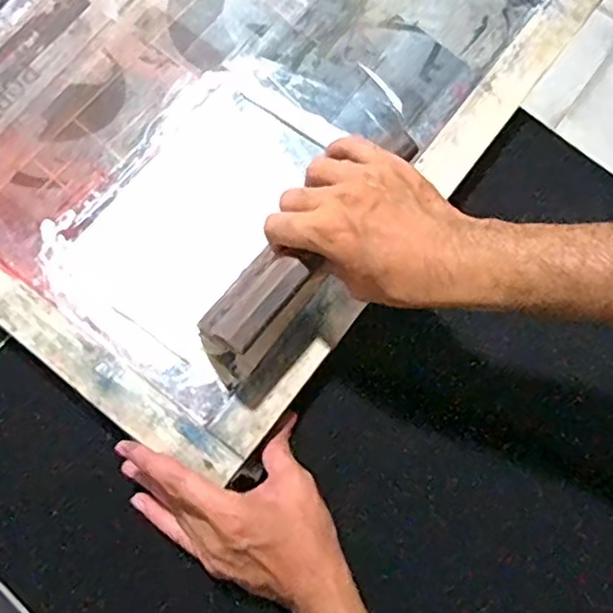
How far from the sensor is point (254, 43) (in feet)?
1.858

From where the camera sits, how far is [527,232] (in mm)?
362

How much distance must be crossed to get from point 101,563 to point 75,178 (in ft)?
1.018

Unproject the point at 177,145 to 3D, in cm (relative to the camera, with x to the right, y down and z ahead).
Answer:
(-11.3, -14.1, 54.6)

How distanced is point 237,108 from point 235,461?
0.988ft

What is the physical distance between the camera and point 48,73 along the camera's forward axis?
1.818ft

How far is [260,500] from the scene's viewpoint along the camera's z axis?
441 mm

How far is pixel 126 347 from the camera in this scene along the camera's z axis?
50.6 centimetres

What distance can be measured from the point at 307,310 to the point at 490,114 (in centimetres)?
22.4

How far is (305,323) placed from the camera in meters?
0.489

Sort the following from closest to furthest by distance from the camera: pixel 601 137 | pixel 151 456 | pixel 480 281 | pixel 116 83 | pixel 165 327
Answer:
pixel 480 281, pixel 151 456, pixel 165 327, pixel 116 83, pixel 601 137

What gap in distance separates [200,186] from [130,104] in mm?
100

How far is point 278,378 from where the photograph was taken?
0.473 m

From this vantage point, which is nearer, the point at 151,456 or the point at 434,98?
the point at 151,456

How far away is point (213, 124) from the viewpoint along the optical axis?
0.552m

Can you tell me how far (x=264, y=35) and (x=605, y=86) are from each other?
1127mm

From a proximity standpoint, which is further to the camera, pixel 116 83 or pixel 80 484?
pixel 116 83

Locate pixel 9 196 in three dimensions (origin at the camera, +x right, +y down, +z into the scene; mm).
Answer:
(-254, -94, 527)

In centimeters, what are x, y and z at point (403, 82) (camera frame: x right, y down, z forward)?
(8.6, -20.3, 57.0)

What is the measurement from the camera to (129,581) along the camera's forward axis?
0.494 meters

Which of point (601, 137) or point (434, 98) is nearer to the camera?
point (434, 98)

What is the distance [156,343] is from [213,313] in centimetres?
7.1

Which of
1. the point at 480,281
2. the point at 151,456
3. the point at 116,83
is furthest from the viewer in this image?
the point at 116,83
